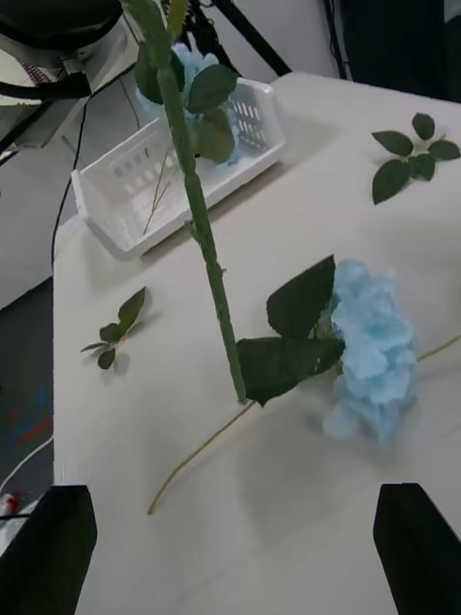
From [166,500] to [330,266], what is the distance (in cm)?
26.7

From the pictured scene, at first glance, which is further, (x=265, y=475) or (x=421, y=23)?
(x=421, y=23)

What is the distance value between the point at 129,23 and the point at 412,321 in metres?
2.044

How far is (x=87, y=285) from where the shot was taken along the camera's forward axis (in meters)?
0.689

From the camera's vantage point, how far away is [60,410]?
0.504 metres

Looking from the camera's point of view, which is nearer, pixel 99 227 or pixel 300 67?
pixel 99 227

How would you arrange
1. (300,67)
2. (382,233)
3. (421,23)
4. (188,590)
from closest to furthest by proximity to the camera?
(188,590) < (382,233) < (421,23) < (300,67)

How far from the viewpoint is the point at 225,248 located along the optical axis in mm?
573

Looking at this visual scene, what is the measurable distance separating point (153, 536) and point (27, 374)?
1.874 metres

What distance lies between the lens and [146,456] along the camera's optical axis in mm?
397

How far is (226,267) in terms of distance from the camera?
54.0cm

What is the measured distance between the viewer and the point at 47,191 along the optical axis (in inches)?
83.32

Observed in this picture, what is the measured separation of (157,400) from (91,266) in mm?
391

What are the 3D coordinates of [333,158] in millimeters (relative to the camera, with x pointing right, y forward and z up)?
(172, 597, 240)

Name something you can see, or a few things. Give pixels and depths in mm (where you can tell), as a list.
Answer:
- blue flower (375, 351): 283 mm
- green stem (206, 259)

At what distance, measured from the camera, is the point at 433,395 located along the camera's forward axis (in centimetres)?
31.0

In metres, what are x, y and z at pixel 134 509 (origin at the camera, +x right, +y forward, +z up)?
(-0.088, 0.364, -0.195)

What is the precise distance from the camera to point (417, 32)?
0.936m
